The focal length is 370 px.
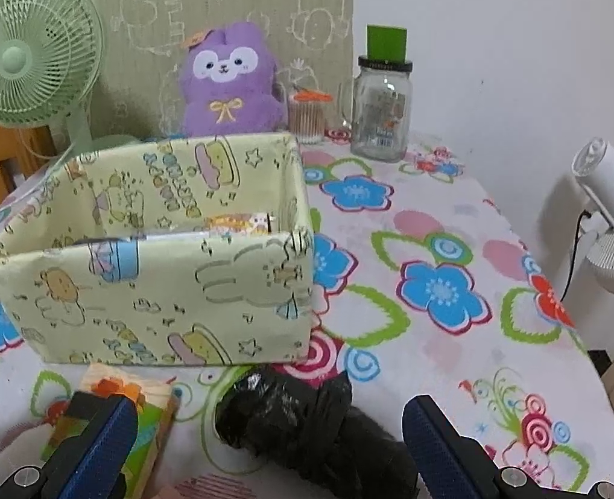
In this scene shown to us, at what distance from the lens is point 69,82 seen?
1.165 feet

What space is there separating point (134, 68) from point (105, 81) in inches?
2.37

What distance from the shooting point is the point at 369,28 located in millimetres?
414

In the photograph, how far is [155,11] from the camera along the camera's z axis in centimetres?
47.2

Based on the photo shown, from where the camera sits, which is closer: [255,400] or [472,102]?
[255,400]

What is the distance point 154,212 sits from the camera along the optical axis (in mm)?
305

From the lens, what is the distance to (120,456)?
8.5cm

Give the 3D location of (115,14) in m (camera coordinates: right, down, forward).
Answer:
(-0.297, -0.404, 0.465)

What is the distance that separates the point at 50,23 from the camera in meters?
0.29

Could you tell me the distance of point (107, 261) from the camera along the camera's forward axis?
0.526ft

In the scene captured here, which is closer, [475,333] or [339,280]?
[475,333]

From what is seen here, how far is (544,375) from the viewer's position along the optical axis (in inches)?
8.58

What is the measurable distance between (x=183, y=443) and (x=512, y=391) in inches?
8.31

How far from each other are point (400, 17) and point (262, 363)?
55.1 cm

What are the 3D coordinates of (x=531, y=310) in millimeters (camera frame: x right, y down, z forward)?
(192, 44, 271)

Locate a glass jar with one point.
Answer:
(380, 109)

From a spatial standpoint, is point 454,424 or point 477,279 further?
point 477,279

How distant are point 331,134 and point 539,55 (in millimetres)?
425
